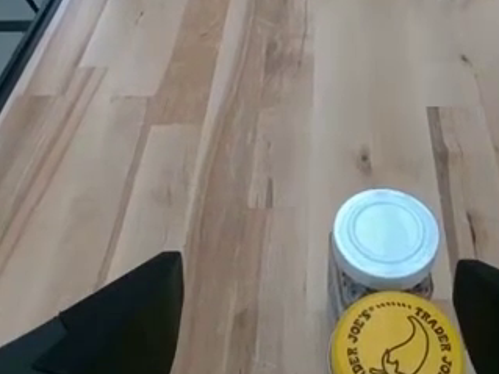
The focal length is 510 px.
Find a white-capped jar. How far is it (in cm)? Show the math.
Pixel: (385, 244)
Opposite edges: (330, 251), (437, 251)
Apparent span = 437 - 330 = 107 px
Actual span ~ 4.4 cm
Distance from the camera = focal length * actual span / apparent span = 510 * 4.4 / 107 = 21.0 cm
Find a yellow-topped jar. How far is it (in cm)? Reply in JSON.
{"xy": [398, 352], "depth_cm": 18.1}
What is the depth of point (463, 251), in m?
0.326
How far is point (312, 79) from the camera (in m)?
0.434
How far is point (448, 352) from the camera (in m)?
0.181
